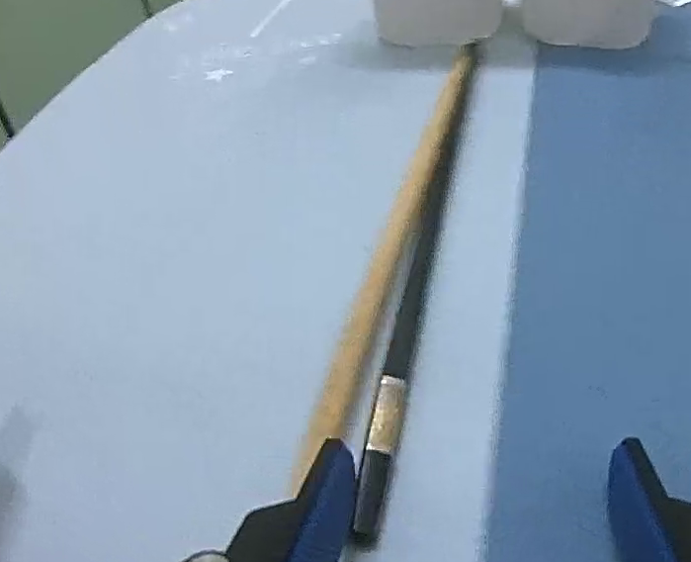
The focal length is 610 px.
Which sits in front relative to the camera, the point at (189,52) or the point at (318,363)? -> The point at (318,363).
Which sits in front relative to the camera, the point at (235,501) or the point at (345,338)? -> The point at (235,501).
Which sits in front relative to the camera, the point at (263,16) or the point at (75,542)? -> The point at (75,542).
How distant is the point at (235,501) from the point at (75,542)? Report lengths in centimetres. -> Approximately 5 centimeters.
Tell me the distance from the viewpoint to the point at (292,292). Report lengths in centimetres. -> Approximately 18 centimeters.
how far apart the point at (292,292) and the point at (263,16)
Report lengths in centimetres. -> Approximately 27 centimeters.
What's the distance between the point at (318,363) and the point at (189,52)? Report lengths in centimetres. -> Approximately 28 centimeters.
